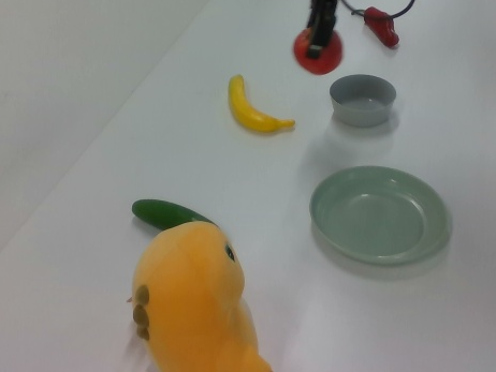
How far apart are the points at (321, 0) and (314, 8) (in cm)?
2.7
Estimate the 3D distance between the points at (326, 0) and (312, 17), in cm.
4.2
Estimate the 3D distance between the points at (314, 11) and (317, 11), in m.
0.005
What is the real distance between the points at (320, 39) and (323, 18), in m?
0.047
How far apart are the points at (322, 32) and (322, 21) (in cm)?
2.1
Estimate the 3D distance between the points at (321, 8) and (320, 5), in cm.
0.4
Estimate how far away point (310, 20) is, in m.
0.987
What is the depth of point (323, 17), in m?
0.940
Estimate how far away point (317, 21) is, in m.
0.945
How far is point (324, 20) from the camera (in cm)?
94.2
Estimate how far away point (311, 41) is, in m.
0.977
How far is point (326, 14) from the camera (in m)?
0.945
